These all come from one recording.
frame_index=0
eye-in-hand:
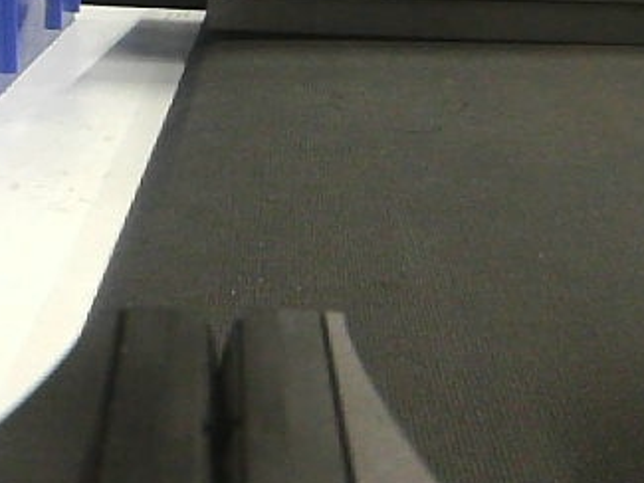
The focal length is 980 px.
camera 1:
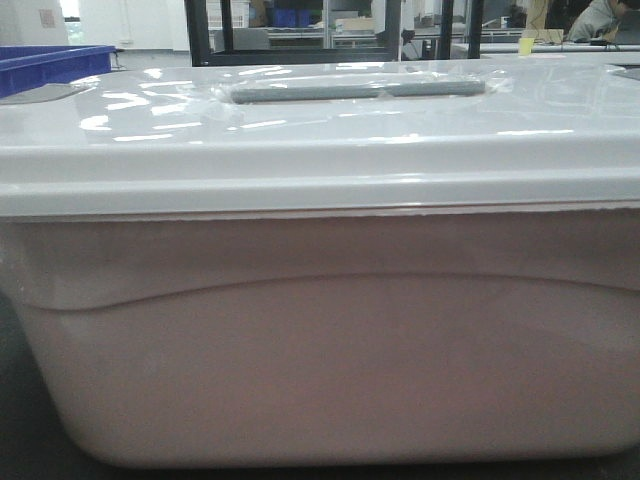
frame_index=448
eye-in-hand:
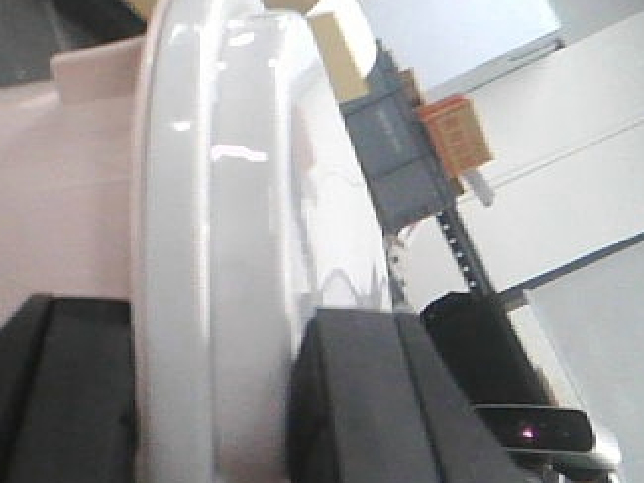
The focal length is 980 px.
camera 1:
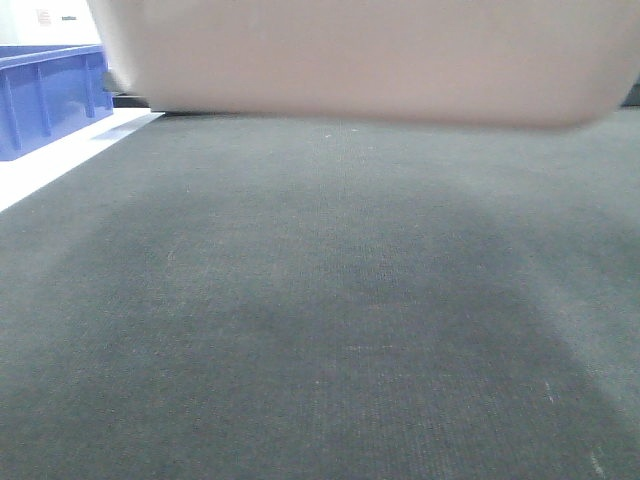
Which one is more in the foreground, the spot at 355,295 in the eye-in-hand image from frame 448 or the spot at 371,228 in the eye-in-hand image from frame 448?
The spot at 355,295 in the eye-in-hand image from frame 448
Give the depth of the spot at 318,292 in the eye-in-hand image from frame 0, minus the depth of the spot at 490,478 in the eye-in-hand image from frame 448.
40.5 cm
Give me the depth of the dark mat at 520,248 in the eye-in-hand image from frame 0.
About 55.3 cm
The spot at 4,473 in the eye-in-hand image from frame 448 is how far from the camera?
About 8.6 cm
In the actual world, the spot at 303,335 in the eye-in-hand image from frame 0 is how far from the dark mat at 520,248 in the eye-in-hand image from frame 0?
About 45.9 cm
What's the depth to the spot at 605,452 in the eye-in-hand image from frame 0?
About 38.5 cm
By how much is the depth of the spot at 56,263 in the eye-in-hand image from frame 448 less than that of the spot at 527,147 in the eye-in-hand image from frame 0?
57.2 cm
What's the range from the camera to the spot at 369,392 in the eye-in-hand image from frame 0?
About 10.0 cm
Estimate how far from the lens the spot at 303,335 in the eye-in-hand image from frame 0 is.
About 10.7 cm
